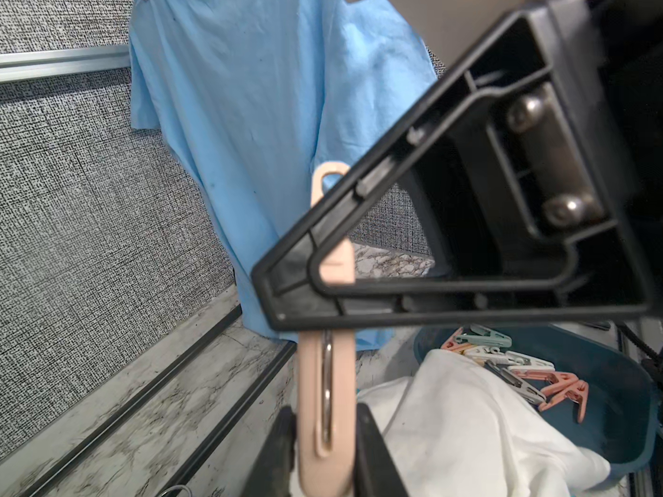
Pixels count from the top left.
<question>Quick sanity check: is the beige clothespin @ <335, 433> closer than 0.01 m to the end effector tips? Return a boolean.</question>
<answer>False</answer>
